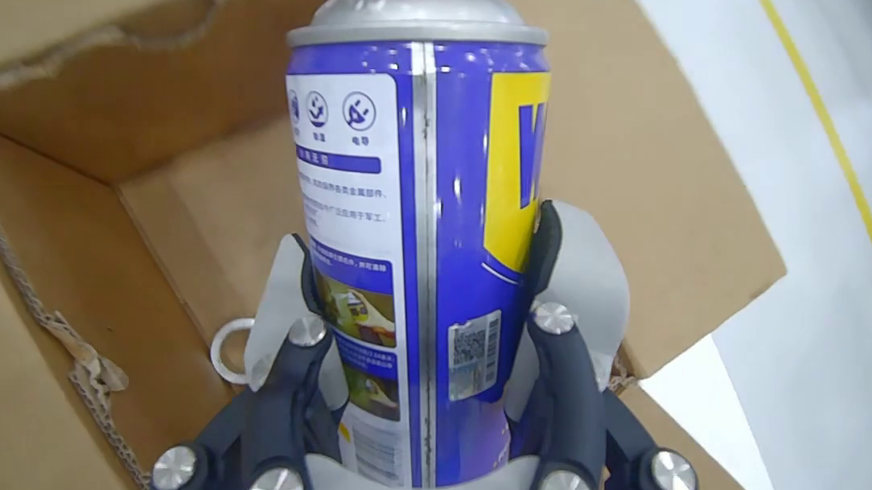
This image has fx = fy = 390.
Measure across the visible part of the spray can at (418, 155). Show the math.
True size ≈ 5.7 cm
Edge pixels: (297, 155), (540, 155)
Size in the image = 540 - 297 = 243 px
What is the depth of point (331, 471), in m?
0.06
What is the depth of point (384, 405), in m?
0.10
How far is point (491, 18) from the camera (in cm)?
7.7
